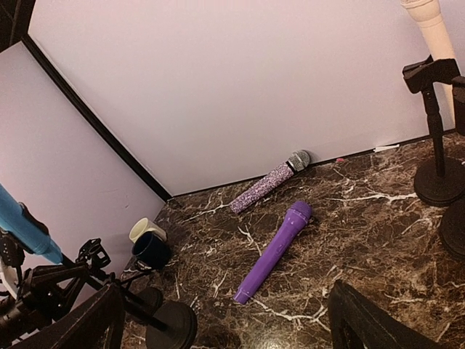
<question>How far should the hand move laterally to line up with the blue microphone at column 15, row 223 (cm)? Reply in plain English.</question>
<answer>Roughly 21 centimetres to the left.</answer>
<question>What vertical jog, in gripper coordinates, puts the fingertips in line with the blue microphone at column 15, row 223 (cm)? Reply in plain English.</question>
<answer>Shift 4 centimetres down.</answer>
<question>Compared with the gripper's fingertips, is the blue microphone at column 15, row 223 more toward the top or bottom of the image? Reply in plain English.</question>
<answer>The blue microphone at column 15, row 223 is closer to the top edge than the gripper's fingertips.</answer>
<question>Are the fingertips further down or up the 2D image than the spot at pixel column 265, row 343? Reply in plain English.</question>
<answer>The fingertips are further up in the 2D image.</answer>
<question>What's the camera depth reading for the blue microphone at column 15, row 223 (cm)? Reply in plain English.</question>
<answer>Maybe 19 centimetres.</answer>
